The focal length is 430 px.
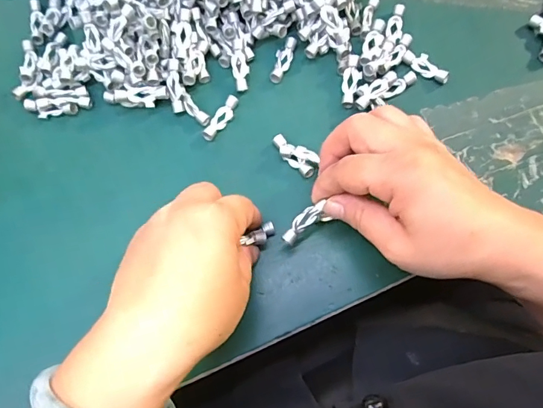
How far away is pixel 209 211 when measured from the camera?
0.220 m

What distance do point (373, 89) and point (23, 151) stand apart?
0.870 feet

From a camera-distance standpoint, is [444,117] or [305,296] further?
[444,117]

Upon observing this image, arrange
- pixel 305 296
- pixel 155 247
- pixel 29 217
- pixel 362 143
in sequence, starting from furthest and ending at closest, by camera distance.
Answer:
pixel 29 217 → pixel 305 296 → pixel 362 143 → pixel 155 247

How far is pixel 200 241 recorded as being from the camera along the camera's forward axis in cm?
20.8

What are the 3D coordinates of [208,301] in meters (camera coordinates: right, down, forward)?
(-0.030, 0.046, 0.202)

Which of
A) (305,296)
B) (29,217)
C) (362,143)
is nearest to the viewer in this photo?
(362,143)

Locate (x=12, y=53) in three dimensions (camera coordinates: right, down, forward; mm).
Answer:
(-206, -119, 354)

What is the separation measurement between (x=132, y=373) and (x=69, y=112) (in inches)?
8.80

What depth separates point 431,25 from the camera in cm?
33.2

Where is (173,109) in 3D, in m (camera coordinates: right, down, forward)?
(-0.073, -0.070, 0.325)

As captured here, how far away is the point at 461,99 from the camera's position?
1.043ft

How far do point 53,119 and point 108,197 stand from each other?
0.078 m

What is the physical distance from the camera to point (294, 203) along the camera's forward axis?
0.993ft

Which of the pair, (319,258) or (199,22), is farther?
(199,22)

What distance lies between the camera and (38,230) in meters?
0.309

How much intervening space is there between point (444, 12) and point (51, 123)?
0.316 m

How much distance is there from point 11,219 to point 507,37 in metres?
0.395

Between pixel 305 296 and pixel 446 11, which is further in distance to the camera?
pixel 446 11

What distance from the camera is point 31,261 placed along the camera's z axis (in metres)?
0.303

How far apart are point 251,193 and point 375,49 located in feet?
0.474

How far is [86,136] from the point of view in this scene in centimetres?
32.9

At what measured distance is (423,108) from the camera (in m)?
0.319
